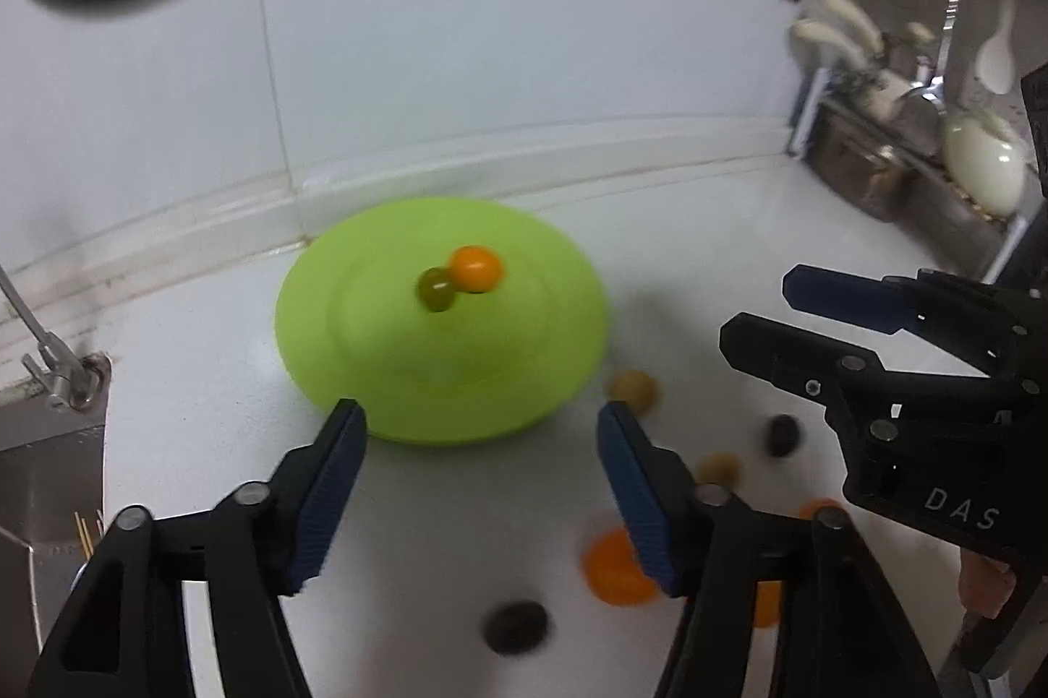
If the image were mistakenly rotated a full 360 degrees, which side of centre would the lime green plate @ (343,339) land on, left or right?
A) right B) left
B
If you cut the picture in two and binned the half without the part of the lime green plate @ (343,339), which half, right or left, did you bin?
A) right B) left
A
